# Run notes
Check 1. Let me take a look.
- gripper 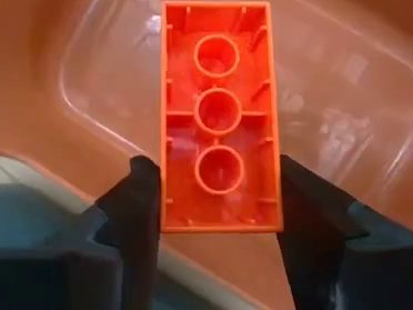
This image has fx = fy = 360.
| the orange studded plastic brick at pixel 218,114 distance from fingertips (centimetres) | 2.2 |
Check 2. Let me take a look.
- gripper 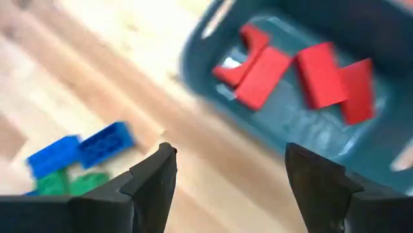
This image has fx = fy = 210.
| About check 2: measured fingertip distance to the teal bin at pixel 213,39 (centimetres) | 13.5 |
